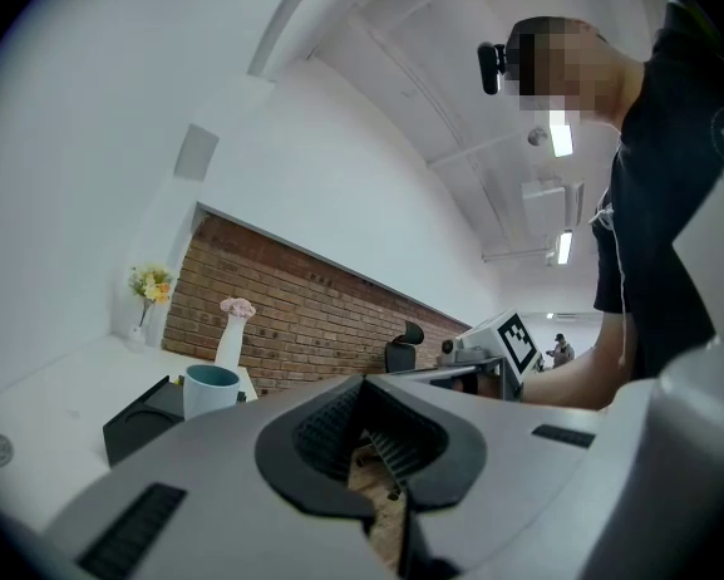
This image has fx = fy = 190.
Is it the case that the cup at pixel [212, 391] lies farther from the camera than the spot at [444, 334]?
no
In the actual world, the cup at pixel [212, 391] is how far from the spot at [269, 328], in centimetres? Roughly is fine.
88 centimetres
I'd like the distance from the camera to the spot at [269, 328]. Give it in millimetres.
972 millimetres
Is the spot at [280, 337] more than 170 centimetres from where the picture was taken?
no
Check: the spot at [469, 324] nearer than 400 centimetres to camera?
yes
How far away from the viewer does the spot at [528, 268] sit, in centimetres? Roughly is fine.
348 centimetres
